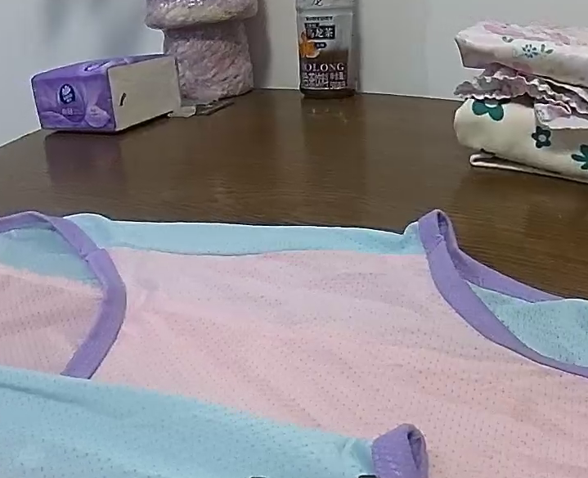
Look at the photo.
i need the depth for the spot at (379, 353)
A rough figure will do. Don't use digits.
twenty-three centimetres

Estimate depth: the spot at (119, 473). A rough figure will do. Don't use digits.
seventeen centimetres

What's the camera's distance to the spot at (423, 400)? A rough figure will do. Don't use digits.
twenty centimetres

